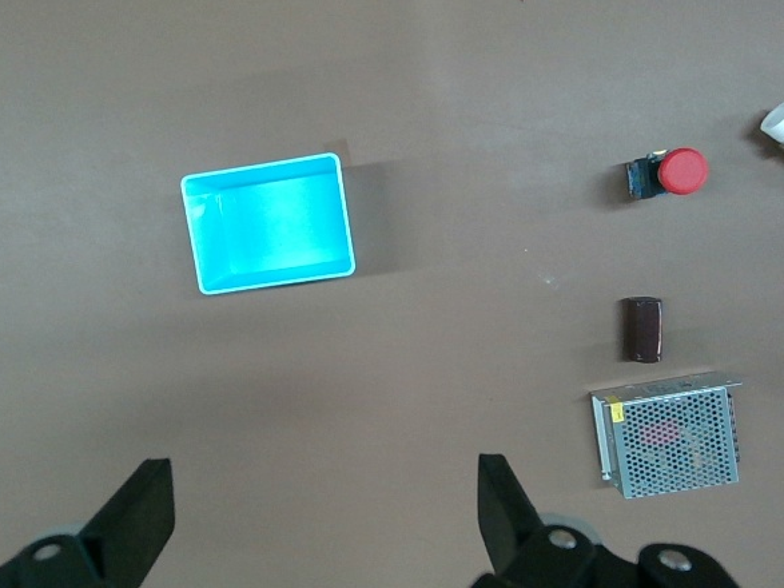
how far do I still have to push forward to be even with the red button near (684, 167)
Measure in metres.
0.280 m
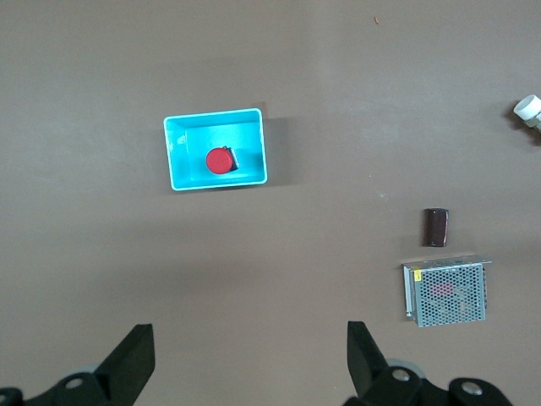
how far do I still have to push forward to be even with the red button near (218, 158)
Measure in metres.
0.321 m
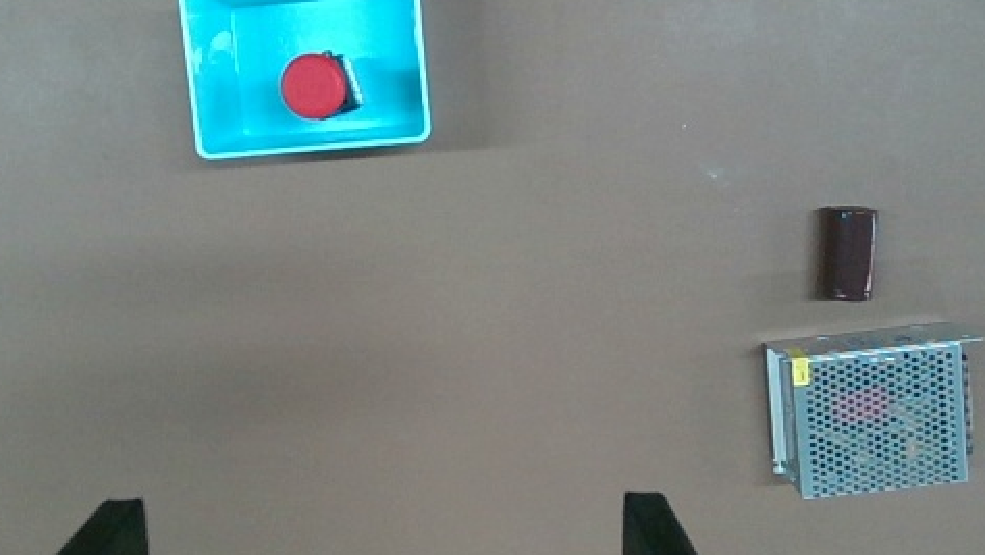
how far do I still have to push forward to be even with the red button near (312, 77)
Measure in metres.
0.323 m
